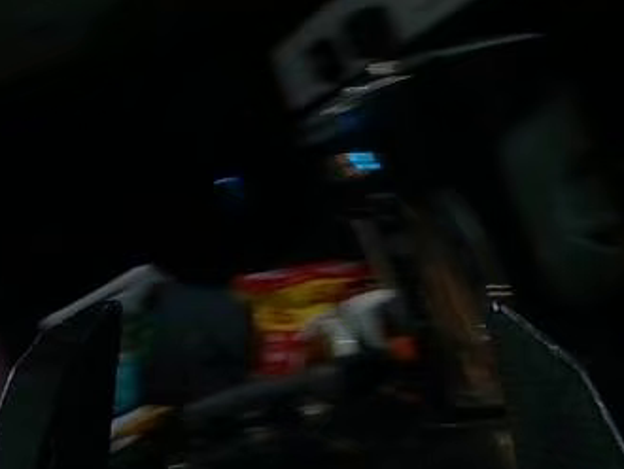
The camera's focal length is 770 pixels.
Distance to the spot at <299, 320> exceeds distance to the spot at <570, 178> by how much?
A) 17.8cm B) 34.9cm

B)

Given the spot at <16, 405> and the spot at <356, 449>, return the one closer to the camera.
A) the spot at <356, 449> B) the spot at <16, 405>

B)

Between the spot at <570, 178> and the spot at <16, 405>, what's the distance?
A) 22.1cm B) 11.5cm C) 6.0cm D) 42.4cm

D)

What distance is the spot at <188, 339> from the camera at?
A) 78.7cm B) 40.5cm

A)

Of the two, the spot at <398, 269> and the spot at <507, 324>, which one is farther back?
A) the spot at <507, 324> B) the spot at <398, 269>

B)

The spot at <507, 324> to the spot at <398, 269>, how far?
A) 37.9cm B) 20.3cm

A)

